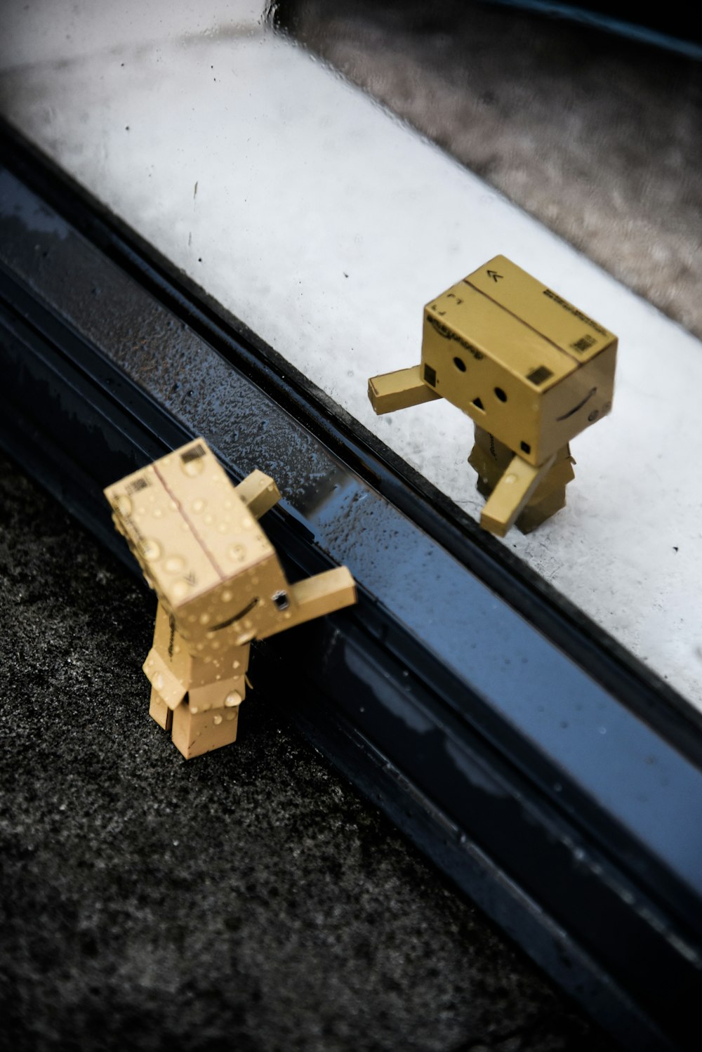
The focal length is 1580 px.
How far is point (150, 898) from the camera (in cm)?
39.3
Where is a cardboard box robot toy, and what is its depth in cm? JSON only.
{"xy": [209, 587], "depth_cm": 36.6}
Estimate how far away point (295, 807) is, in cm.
41.8
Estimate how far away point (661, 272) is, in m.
0.529
